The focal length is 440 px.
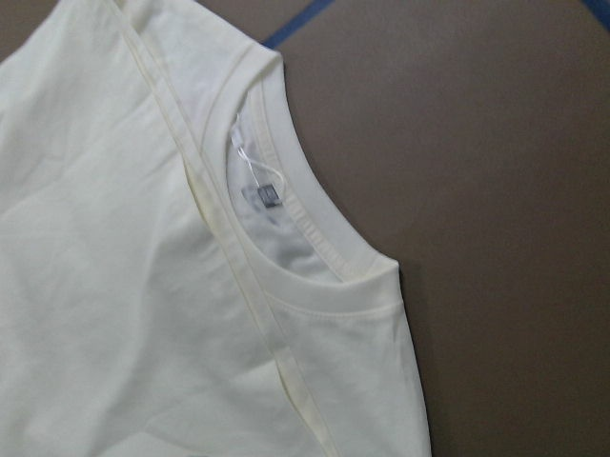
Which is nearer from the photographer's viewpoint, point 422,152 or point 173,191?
point 422,152

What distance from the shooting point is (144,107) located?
33.2 centimetres

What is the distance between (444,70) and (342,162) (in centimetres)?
8.1

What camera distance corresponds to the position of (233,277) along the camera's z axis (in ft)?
0.966

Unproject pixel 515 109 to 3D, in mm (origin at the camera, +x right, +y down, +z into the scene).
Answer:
(119, -67, 250)

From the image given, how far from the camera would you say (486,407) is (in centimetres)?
24.1

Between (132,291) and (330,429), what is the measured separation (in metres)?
0.168

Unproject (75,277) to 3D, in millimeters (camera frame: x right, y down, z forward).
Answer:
(-177, 39, 338)

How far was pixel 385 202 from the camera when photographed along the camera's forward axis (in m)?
0.268

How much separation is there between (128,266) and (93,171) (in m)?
0.082

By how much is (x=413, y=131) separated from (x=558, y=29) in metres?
0.096

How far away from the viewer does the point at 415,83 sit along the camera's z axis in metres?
0.270

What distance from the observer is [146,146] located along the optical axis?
0.327 meters

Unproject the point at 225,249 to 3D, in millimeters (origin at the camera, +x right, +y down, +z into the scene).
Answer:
(-55, 15, 298)

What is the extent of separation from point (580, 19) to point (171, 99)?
10.45 inches

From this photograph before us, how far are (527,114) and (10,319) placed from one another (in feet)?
1.323

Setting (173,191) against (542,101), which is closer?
(542,101)

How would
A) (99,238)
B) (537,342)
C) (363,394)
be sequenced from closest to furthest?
(537,342) → (363,394) → (99,238)

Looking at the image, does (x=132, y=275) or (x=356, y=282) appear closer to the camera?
(x=356, y=282)

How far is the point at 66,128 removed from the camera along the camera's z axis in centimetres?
35.7

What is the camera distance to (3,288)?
36.1 centimetres

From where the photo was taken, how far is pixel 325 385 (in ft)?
0.884

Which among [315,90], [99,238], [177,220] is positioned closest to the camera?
[315,90]
